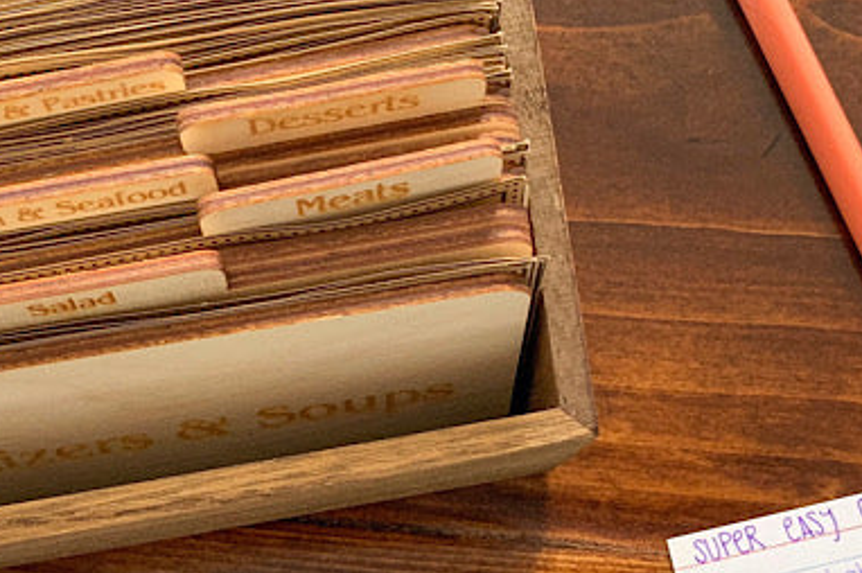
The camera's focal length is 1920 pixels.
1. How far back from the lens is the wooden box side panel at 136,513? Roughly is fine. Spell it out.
thirty-six centimetres
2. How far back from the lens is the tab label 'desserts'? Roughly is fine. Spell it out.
thirty-two centimetres
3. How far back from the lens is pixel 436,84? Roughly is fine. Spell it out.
thirty-one centimetres
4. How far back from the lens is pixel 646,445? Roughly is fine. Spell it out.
forty-three centimetres
